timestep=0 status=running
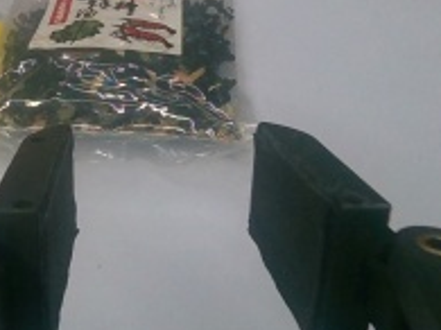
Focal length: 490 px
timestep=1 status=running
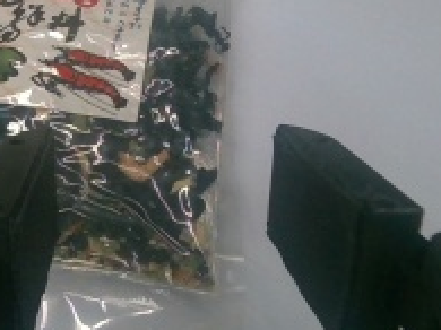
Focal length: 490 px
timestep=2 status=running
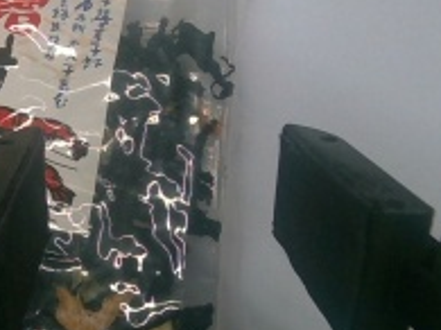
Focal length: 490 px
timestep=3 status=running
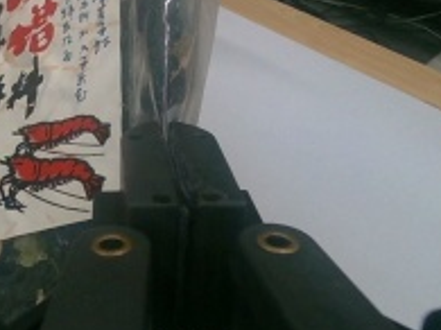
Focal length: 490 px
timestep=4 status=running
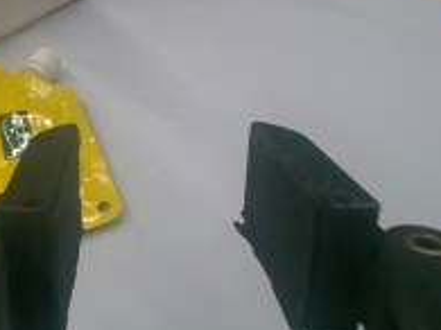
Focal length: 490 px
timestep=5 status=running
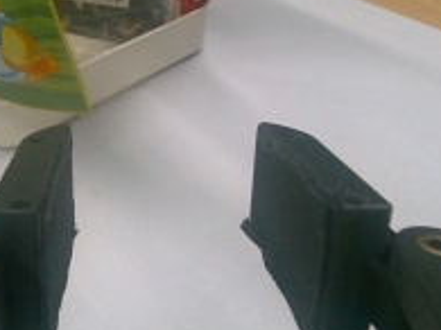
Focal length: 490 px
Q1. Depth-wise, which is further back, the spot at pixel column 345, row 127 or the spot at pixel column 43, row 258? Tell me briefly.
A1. The spot at pixel column 345, row 127 is deeper.

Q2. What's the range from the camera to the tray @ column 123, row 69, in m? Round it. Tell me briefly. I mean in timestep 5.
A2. Its depth is about 0.38m.

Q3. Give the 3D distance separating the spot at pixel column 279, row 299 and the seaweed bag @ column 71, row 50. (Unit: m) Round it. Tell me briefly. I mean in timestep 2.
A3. About 0.10m, straight-line.

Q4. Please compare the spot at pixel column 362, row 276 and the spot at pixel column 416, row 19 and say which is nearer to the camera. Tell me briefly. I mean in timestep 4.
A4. The spot at pixel column 362, row 276, by the look of it.

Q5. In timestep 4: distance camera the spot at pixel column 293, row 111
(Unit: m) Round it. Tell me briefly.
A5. It's about 0.32m away.

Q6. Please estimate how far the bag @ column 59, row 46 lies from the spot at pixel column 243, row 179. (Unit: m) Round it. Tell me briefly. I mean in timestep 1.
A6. Estimated: 0.10m.

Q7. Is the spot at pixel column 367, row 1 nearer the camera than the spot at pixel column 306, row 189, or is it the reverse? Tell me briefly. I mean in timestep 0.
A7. the spot at pixel column 306, row 189

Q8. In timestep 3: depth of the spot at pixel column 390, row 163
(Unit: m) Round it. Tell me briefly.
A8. The depth is 0.39m.

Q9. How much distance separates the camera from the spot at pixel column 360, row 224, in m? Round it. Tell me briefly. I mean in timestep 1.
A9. Roughly 0.08m.

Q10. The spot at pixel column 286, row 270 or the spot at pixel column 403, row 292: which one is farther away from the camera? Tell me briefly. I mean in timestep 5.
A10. The spot at pixel column 286, row 270 is further.

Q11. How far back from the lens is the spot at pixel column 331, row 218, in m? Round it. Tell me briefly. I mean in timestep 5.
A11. I'd estimate 0.08m.

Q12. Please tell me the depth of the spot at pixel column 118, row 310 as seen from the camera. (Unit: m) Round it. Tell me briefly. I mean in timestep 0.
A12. It's 0.23m away.

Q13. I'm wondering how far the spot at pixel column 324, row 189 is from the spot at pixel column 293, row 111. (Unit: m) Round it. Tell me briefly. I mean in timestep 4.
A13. Roughly 0.25m.

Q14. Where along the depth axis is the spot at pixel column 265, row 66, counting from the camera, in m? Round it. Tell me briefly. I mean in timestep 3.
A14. Roughly 0.45m from the viewpoint.

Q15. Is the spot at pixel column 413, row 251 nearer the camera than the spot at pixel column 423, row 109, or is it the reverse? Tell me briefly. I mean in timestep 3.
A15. The spot at pixel column 413, row 251 is nearer the lens.

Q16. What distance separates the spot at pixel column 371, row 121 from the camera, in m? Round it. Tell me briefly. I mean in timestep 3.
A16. Roughly 0.42m.

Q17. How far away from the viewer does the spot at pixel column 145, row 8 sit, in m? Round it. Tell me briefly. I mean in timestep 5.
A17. The spot at pixel column 145, row 8 sits about 0.38m away.

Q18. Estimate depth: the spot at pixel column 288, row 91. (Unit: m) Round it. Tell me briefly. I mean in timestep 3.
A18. Depth: 0.43m.

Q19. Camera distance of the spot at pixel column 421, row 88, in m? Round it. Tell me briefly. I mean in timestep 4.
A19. About 0.34m from the camera.

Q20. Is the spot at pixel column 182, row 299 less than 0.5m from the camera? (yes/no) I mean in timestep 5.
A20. yes

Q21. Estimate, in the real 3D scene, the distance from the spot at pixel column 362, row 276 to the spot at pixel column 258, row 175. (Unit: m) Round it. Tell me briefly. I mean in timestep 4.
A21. About 0.03m apart.

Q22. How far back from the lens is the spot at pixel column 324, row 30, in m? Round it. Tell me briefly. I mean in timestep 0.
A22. Somewhere near 0.37m.

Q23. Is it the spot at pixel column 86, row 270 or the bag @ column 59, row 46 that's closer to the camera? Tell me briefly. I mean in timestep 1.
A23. Pretty sure it's the spot at pixel column 86, row 270.

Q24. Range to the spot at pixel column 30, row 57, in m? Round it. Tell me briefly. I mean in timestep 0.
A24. Around 0.29m.

